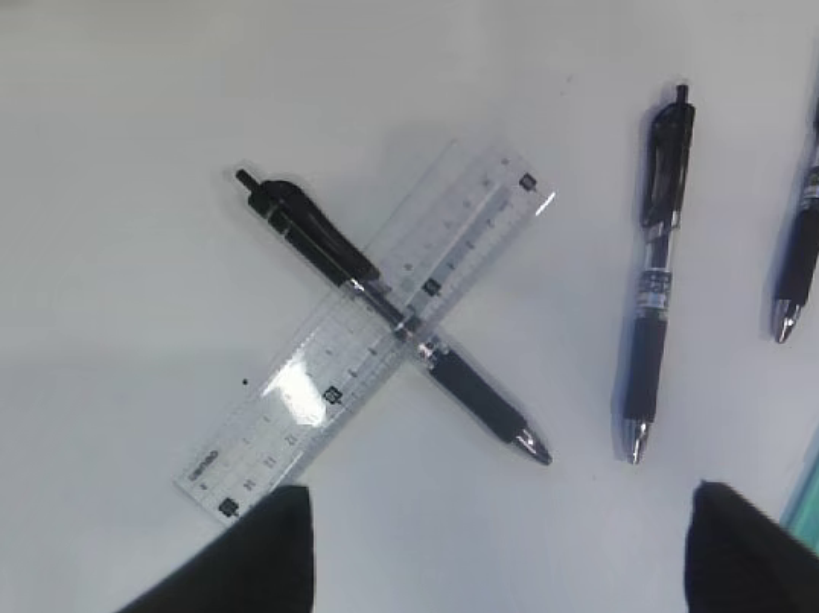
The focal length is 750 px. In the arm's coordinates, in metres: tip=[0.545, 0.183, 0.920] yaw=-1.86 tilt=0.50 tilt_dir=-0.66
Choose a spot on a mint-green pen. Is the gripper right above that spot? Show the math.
Mint-green pen: pixel (813, 520)
Where the gripper would land: (414, 469)
Error right in the image ≈ 0.150 m
Error up in the image ≈ -0.019 m
Image right, in the arm's axes = (cos(yaw), sin(yaw)) = (cos(-1.86), sin(-1.86)) = (-0.285, -0.958)
Image up, in the arm's axes = (-sin(yaw), cos(yaw)) = (0.958, -0.285)
Move = error right × image right + error up × image up = 0.150 × (-0.285, -0.958) + (-0.019) × (0.958, -0.285) = (-0.061, -0.138) m
Goal = tip + move = (0.545, 0.183) + (-0.061, -0.138) = (0.484, 0.045) m
Length of the move = √((-0.061)² + (-0.138)²) = 0.151 m
Lined up (within 0.02 m)? 0.151 ≥ 0.02, so no
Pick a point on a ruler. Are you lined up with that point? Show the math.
Ruler: pixel (475, 198)
Where the gripper would land: (414, 469)
Error right in the image ≈ 0.020 m
Error up in the image ≈ 0.097 m
Image right, in the arm's axes = (cos(yaw), sin(yaw)) = (cos(-1.86), sin(-1.86)) = (-0.285, -0.958)
Image up, in the arm's axes = (-sin(yaw), cos(yaw)) = (0.958, -0.285)
Move = error right × image right + error up × image up = 0.020 × (-0.285, -0.958) + 0.097 × (0.958, -0.285) = (0.087, -0.047) m
Goal = tip + move = (0.545, 0.183) + (0.087, -0.047) = (0.632, 0.136) m
Length of the move = √(0.087² + (-0.047)²) = 0.099 m
Lined up (within 0.02 m)? 0.099 ≥ 0.02, so no
